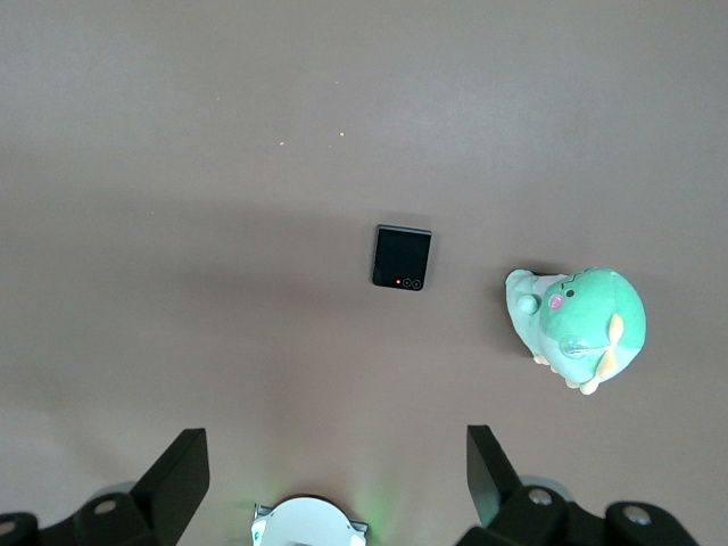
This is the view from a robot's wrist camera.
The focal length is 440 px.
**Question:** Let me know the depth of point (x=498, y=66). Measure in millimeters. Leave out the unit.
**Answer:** 538

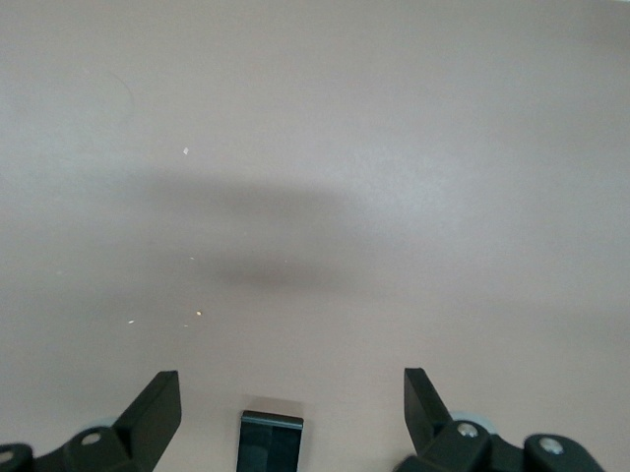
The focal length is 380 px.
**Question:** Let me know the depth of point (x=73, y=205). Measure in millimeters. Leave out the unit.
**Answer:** 427

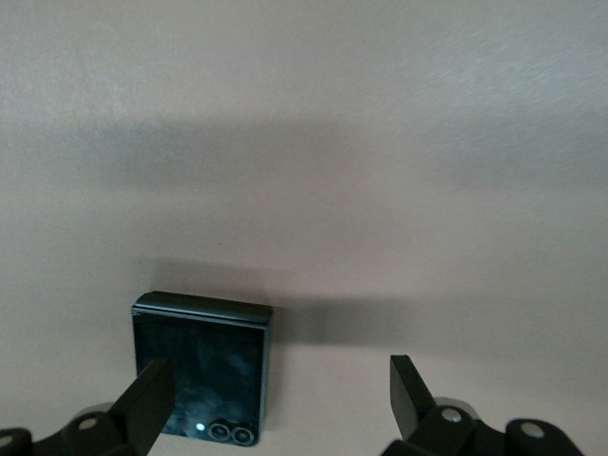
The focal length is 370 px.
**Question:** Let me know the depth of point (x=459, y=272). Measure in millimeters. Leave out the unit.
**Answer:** 178

